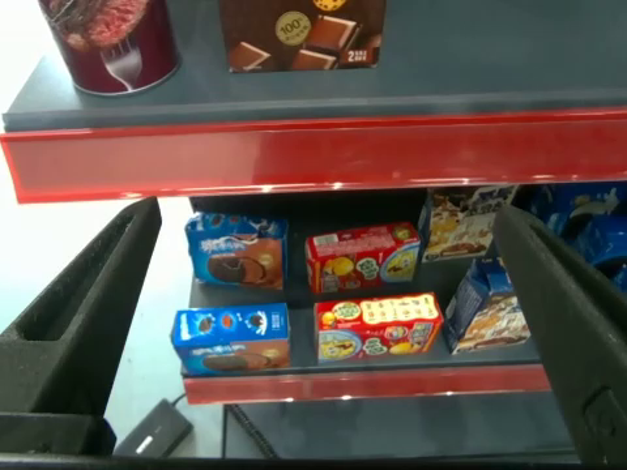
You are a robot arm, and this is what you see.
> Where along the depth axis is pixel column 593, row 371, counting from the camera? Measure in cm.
8.8 cm
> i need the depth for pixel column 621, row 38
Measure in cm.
28.5 cm
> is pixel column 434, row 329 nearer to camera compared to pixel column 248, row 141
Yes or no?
no
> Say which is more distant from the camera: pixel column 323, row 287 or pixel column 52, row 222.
pixel column 52, row 222
